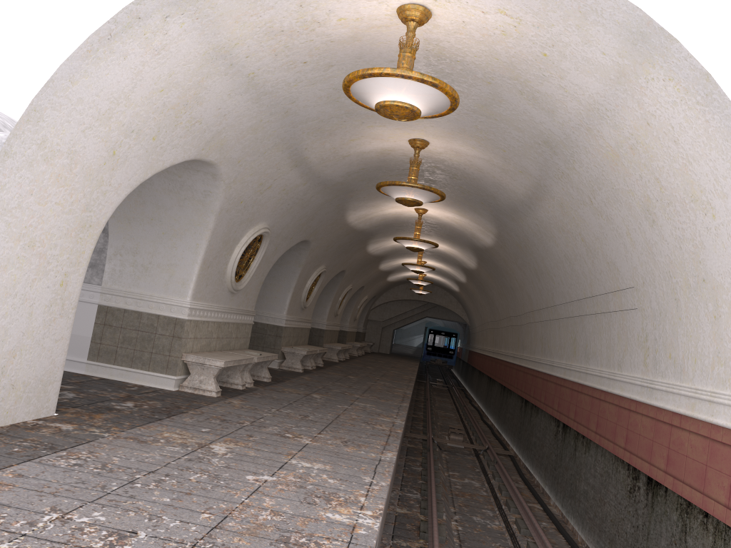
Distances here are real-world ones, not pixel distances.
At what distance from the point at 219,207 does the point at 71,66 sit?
388cm

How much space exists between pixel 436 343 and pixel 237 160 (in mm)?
34977

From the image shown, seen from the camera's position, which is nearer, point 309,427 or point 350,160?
point 309,427

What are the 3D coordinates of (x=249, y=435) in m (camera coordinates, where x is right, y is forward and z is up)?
(-1.17, 6.39, -1.63)

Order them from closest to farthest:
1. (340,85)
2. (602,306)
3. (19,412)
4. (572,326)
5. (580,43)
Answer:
1. (580,43)
2. (19,412)
3. (340,85)
4. (602,306)
5. (572,326)

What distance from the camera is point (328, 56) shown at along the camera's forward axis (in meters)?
6.30

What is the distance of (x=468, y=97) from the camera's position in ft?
23.0

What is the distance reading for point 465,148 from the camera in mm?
8837

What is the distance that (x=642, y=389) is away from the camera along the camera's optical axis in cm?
668

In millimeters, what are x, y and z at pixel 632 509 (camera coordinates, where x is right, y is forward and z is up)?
(2840, 6726, -2507)

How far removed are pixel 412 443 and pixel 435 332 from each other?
2831cm

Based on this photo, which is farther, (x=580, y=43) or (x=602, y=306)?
(x=602, y=306)

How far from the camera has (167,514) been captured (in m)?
3.71

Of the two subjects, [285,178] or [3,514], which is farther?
[285,178]

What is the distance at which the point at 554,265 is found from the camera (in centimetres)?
1029

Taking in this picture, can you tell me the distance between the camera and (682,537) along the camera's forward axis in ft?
17.9

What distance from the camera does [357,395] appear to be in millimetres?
11668

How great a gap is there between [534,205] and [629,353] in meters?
2.83

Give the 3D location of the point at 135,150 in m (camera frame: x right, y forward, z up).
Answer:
(-2.13, 5.88, 1.15)

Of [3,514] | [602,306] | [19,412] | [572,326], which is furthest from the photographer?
[572,326]

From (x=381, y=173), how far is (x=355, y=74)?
19.0 ft

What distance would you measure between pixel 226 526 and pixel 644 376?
482 cm

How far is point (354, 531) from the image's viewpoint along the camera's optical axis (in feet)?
13.0
